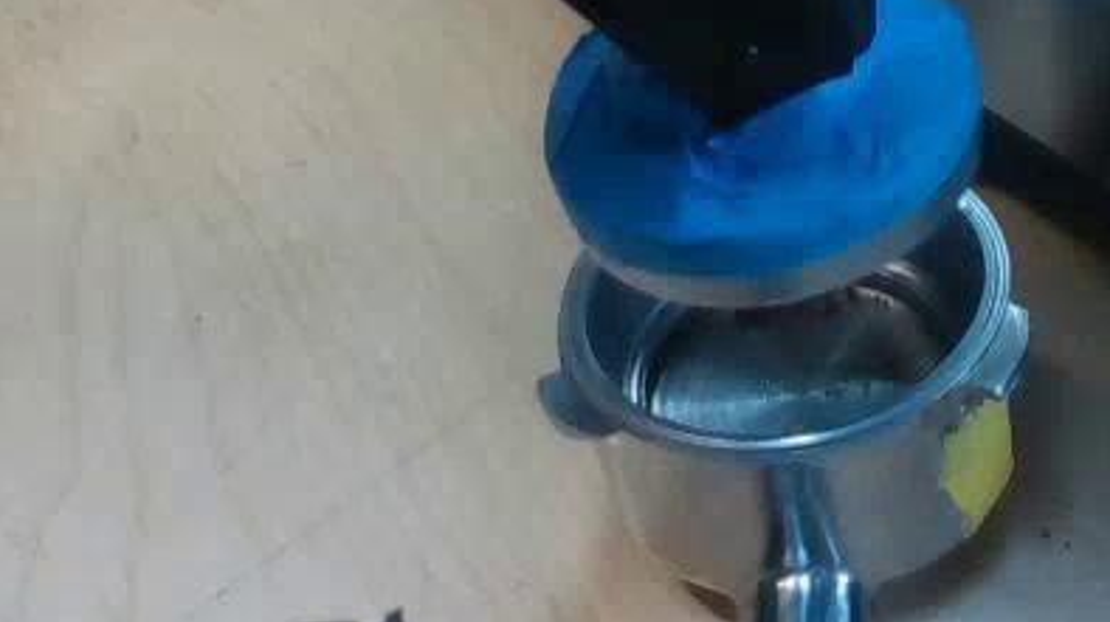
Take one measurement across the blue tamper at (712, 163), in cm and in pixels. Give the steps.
Physical span ≈ 4.8 cm
Endpoints: (559, 196), (981, 107)
Apparent span = √((981 − 559)² + (196 − 107)²) = 431 px
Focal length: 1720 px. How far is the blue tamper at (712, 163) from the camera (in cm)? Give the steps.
Distance = focal length × physical span ÷ apparent span = 1720 × 4.8 ÷ 431 = 19.2 cm
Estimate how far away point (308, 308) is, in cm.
28.5
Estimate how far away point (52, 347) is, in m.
0.283
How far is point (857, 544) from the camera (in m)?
0.218
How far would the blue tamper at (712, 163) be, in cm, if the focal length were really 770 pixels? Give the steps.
Distance = focal length × physical span ÷ apparent span = 770 × 4.8 ÷ 431 = 8.6 cm
